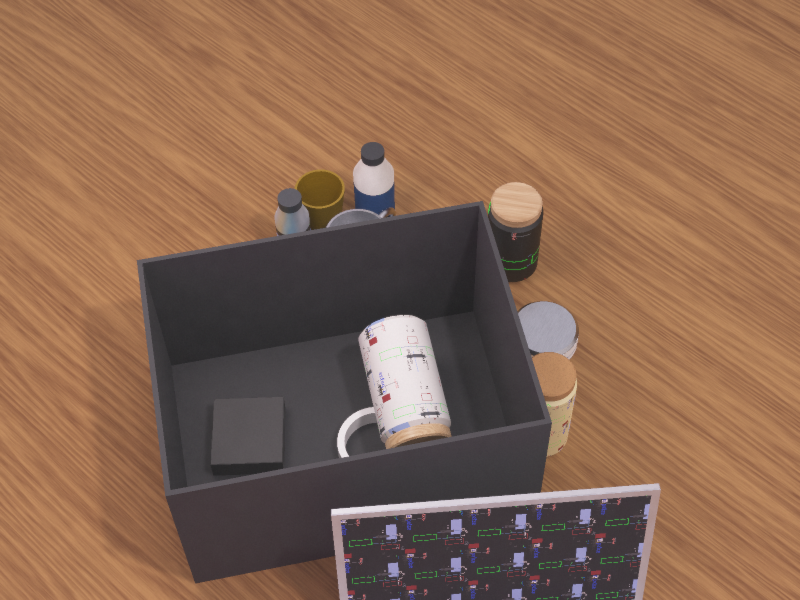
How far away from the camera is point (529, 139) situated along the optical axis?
6.280ft

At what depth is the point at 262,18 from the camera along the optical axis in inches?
81.04

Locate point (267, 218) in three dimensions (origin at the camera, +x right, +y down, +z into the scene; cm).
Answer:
(-17.9, -11.0, 184.0)

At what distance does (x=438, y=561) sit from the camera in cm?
142.5

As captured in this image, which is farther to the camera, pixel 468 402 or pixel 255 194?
pixel 255 194

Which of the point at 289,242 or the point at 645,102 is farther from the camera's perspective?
the point at 645,102

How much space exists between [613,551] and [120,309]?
0.715 m

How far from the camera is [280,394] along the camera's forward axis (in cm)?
167.9

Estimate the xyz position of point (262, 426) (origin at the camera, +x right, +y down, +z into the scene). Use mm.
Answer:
(-164, 151, 1621)

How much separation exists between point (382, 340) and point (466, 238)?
160 mm

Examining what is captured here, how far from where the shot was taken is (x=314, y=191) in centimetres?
180.4

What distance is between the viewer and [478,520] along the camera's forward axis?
1.381 m

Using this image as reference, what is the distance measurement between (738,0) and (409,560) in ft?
3.598

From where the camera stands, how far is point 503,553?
1424 mm

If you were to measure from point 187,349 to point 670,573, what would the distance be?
637 mm

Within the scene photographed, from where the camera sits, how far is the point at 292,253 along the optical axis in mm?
1568

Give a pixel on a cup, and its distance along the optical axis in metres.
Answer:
(321, 196), 1.814 metres
